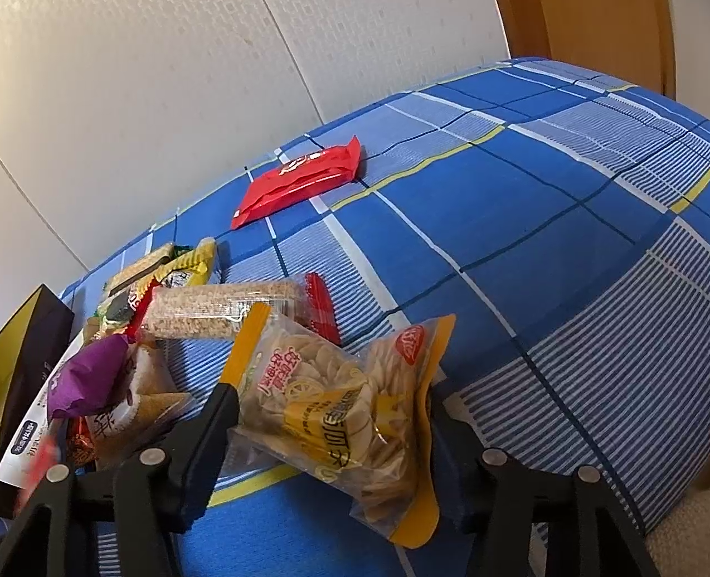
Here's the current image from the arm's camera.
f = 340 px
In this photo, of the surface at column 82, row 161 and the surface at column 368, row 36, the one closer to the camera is the surface at column 82, row 161.
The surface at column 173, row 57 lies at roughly 11.3 inches from the camera.
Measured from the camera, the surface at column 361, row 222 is 8.5 inches away.
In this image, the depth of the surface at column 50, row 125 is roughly 10.0 inches.
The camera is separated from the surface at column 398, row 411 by 3.7 inches.
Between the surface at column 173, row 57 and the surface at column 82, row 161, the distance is 6.8 inches.
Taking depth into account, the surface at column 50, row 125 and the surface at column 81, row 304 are 9.1 inches apart.
